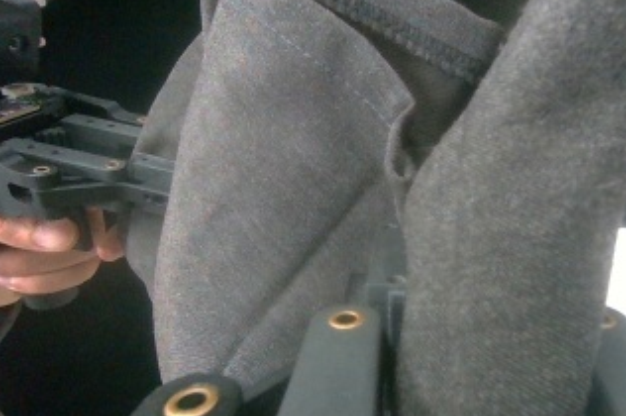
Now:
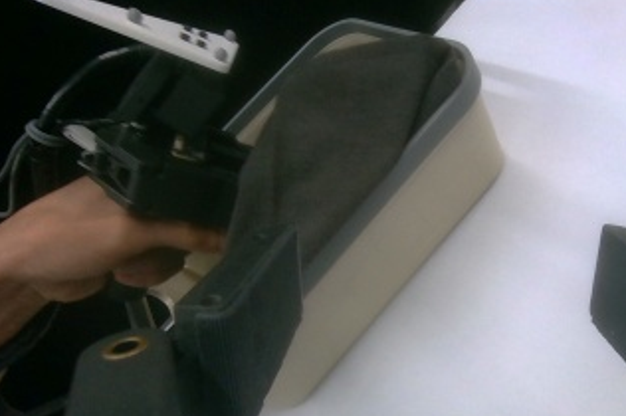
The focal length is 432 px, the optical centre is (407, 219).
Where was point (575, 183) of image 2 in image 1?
out of view
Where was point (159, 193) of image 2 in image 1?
moved
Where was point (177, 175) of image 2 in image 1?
moved
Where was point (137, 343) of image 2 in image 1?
on the gripper
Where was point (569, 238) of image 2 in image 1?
out of view
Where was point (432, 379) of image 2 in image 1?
out of view
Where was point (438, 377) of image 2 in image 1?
out of view
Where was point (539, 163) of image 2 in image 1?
out of view
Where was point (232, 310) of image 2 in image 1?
on the gripper
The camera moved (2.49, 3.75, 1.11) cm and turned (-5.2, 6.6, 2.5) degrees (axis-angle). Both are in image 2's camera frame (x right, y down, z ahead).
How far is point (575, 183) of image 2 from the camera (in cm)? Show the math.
Same point in image 1: out of view, so can't triangulate
Depth ≈ 28.2 cm
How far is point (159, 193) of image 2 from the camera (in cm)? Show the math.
Same point in image 1: it moved, so can't triangulate
Depth ≈ 20.7 cm
